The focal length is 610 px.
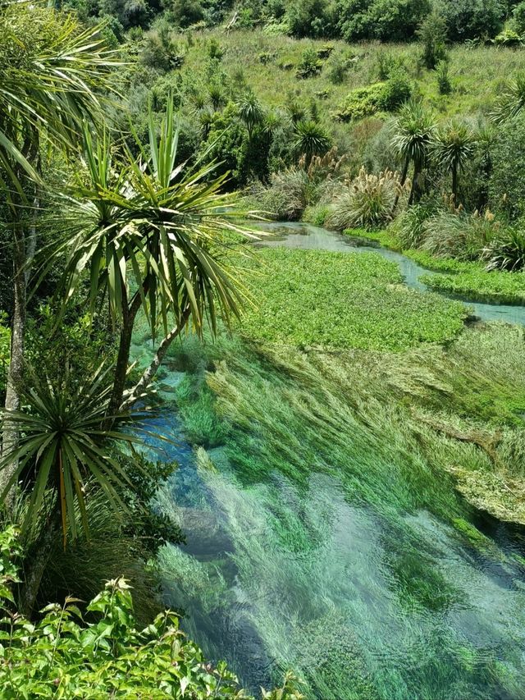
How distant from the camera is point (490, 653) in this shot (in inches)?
178

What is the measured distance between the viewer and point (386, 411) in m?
8.32

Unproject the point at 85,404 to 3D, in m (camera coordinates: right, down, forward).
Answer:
(-1.19, 0.37, 4.09)

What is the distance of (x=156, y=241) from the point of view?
3709 millimetres

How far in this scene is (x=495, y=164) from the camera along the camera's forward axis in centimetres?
1900

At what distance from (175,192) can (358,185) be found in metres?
21.3

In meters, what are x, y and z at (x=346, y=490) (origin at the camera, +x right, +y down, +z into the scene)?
(0.92, 1.53, 6.64)

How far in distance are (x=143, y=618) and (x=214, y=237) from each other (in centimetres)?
269

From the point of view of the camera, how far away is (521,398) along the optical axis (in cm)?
880

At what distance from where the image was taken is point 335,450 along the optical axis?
7461 millimetres

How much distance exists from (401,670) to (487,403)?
5.07 metres

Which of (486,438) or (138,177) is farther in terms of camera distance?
(486,438)

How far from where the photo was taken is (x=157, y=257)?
150 inches

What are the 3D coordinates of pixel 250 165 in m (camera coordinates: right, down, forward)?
(-0.61, -9.41, 31.05)

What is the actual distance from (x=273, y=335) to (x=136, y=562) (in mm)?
7154

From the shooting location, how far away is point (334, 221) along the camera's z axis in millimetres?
24766

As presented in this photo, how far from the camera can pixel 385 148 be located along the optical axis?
2677cm

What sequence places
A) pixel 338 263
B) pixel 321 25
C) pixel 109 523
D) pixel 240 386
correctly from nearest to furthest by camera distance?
pixel 109 523
pixel 240 386
pixel 338 263
pixel 321 25

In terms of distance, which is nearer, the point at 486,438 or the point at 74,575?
the point at 74,575

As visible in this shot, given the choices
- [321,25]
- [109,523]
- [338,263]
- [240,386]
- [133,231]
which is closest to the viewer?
[133,231]

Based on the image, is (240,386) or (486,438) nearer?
(486,438)

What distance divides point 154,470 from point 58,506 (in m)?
1.27

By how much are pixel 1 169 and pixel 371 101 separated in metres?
33.7
